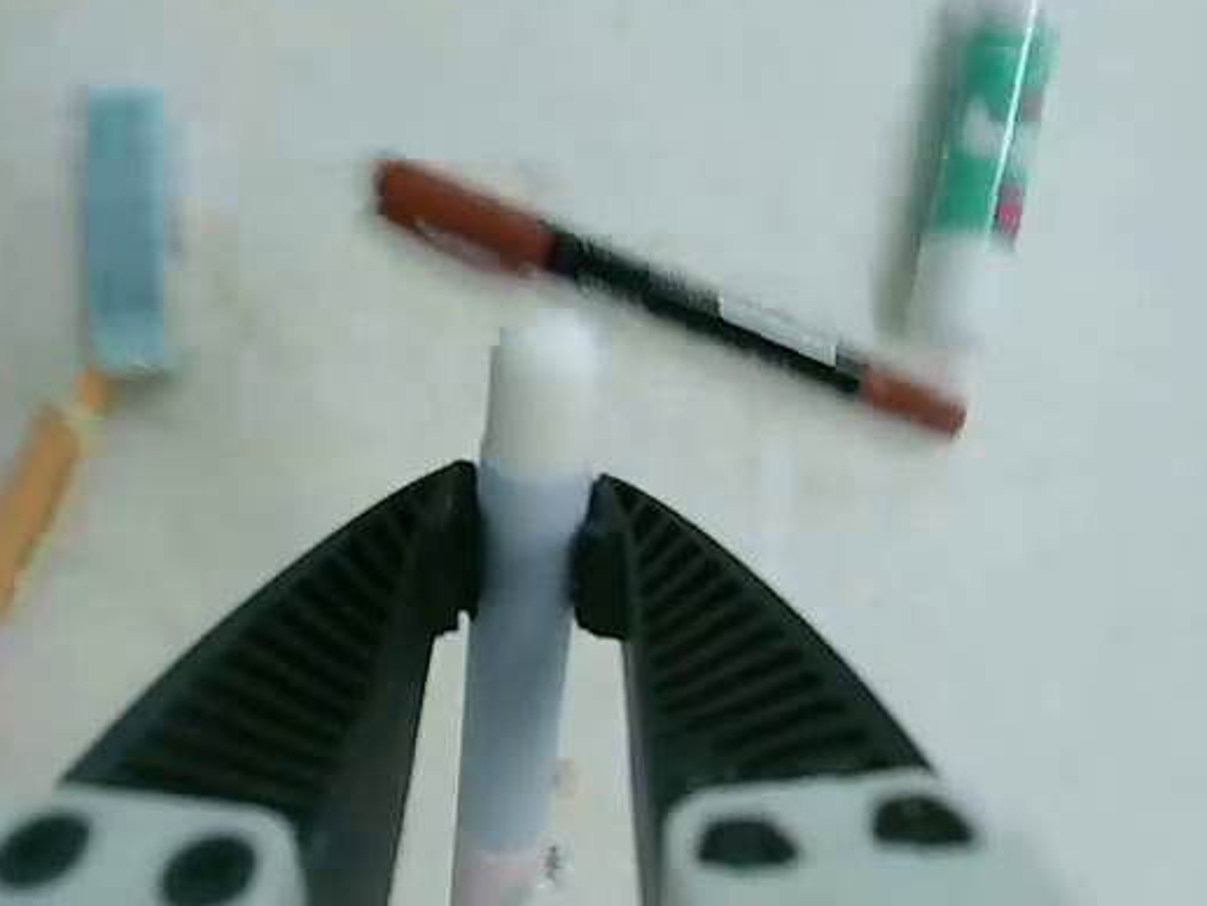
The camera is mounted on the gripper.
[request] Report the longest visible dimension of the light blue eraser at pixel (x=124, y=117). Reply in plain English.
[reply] End to end, the light blue eraser at pixel (x=124, y=117) spans about 6.2 centimetres.
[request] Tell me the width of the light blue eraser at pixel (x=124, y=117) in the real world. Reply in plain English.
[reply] A grasp on the light blue eraser at pixel (x=124, y=117) requires a jaw opening of about 1.7 centimetres.
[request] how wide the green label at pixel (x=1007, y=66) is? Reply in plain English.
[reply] The breadth of the green label at pixel (x=1007, y=66) is about 1.9 centimetres.
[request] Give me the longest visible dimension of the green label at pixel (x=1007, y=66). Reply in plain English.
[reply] Taking its longest dimension, the green label at pixel (x=1007, y=66) measures about 4.6 centimetres.
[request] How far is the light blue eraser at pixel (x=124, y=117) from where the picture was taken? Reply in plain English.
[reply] The estimated depth of the light blue eraser at pixel (x=124, y=117) from the camera is 23.1 centimetres.
